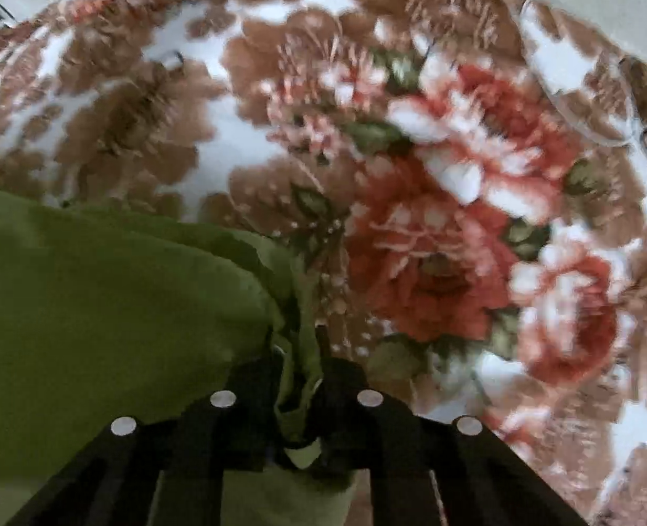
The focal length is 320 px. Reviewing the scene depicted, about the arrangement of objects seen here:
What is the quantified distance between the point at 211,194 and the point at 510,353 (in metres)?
0.254

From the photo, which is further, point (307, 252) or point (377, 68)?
point (377, 68)

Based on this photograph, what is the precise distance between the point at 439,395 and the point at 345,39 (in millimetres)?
324

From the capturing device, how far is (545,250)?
21.9 centimetres

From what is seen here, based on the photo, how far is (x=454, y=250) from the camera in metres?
0.220

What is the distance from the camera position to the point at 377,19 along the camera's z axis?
0.871 feet

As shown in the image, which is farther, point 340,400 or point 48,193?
point 48,193

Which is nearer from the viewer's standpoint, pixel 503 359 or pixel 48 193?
pixel 503 359

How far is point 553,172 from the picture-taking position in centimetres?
23.2

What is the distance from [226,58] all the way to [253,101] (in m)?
0.077

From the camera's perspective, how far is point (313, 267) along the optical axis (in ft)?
0.715

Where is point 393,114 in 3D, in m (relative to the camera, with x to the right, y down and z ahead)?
(0.062, -0.128, 0.253)

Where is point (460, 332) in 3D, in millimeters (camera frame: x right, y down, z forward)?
(93, 46, 200)

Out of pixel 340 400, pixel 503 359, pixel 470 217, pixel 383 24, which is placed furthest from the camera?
pixel 383 24

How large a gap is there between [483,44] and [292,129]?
233mm

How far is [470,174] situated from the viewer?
9.32 inches

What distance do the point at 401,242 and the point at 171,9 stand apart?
450 mm

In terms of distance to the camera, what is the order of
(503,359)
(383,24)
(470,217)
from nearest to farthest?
(503,359) < (470,217) < (383,24)

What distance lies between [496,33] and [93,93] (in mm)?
488

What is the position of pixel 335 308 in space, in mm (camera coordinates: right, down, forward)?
(8, 30, 208)

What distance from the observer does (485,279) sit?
0.213 meters

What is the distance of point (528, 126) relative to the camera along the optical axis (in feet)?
0.788

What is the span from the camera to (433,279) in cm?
21.3
